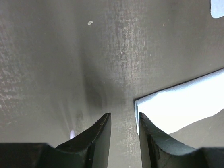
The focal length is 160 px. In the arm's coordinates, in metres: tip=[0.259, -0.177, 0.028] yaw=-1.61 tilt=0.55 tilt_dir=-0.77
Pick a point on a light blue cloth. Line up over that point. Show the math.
Light blue cloth: at (189, 100)
Going straight down, the gripper lands at: (118, 109)
Error right in the picture ≈ 0.093 m
Error up in the picture ≈ -0.008 m (measured parallel to the ground, though from here the point appears above the landing spot)
Picture right, in the arm's axes = (cos(yaw), sin(yaw)) = (cos(-1.61), sin(-1.61)) = (-0.039, -0.999)
Picture up, in the arm's axes = (-sin(yaw), cos(yaw)) = (0.999, -0.039)
Move = error right · picture right + error up · picture up = 0.093 · (-0.039, -0.999) + (-0.008) · (0.999, -0.039) = (-0.012, -0.093) m
Goal = tip + move = (0.259, -0.177) + (-0.012, -0.093) = (0.247, -0.270) m
Length of the move = √((-0.012)² + (-0.093)²) = 0.094 m
Lined up already (within 0.02 m)? 0.094 ≥ 0.02, so no
